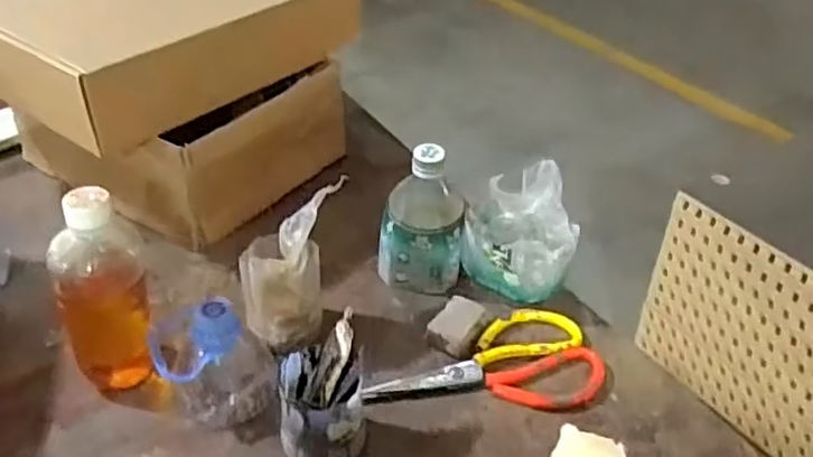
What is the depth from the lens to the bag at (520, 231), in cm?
69.8
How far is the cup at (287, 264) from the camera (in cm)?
64.7
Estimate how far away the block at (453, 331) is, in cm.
65.3
